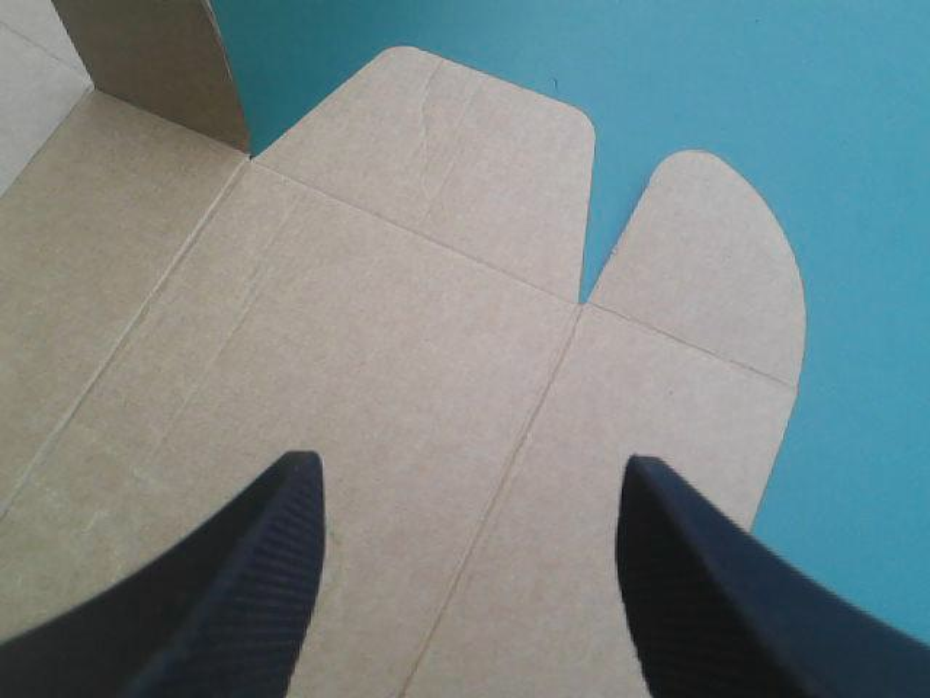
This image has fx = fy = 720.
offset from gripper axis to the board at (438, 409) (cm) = 1.3 left / 7.7 down
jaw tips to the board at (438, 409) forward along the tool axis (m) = 0.177
